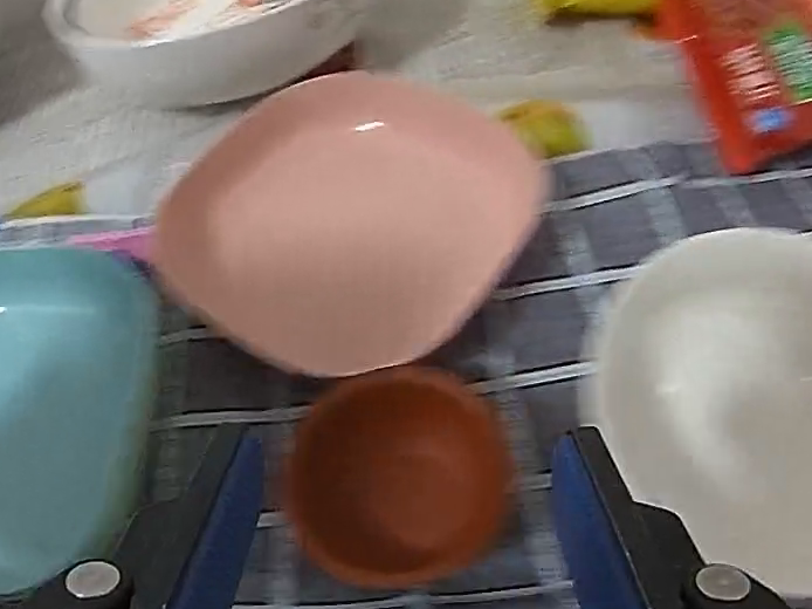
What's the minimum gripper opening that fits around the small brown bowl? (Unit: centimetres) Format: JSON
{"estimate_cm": 7.1}

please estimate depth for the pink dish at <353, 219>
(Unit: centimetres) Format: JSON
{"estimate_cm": 30.9}

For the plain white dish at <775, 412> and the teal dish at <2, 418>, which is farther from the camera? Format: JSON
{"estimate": "teal dish"}

